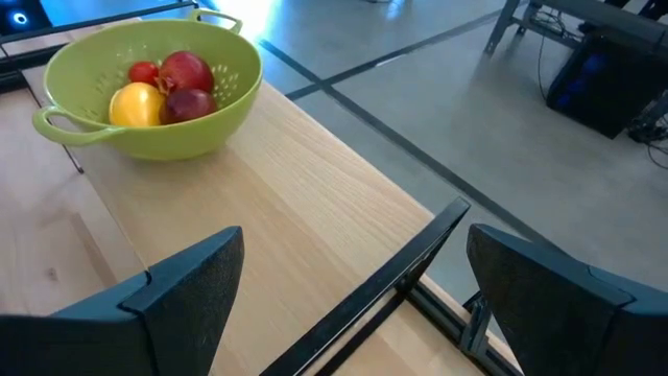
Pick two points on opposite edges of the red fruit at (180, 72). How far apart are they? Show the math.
Physical size ≈ 4.1 cm
Endpoints: (160, 72), (211, 72)
Size in pixels = 211 - 160 = 51 px
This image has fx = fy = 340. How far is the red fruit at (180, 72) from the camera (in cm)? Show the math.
Distance = focal length * physical size / size in pixels = 340 * 4.1 / 51 = 27.3 cm
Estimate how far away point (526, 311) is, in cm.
8.4
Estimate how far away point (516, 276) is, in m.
0.09
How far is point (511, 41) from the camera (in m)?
2.88
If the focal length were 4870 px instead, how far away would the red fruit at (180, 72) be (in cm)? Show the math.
Distance = focal length * physical size / size in pixels = 4870 * 4.1 / 51 = 391.5 cm
